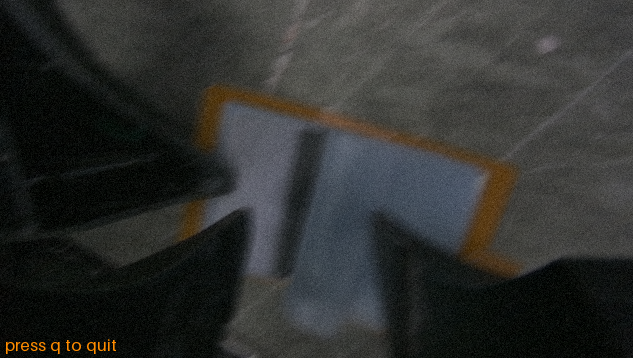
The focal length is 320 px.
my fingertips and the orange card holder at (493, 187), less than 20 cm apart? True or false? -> true
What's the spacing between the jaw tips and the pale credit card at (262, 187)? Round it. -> Approximately 4 cm.
